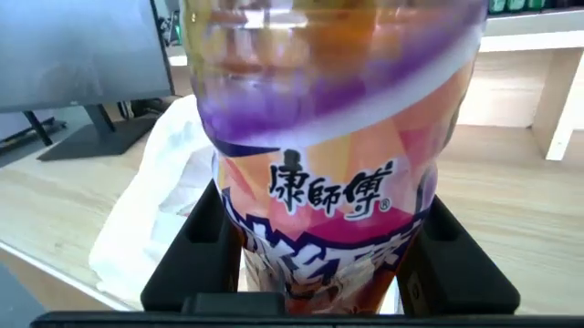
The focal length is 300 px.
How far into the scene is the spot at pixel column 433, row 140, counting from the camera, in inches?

Around 2.5 inches.

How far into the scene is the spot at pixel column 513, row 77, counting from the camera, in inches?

Around 19.0 inches.

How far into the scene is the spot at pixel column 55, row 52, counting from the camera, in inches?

Around 27.6 inches.

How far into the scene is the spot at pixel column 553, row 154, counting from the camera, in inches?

Around 17.0 inches.

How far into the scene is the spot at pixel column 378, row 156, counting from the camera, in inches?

Around 2.4 inches.

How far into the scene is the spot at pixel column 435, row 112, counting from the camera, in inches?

Around 2.4 inches.

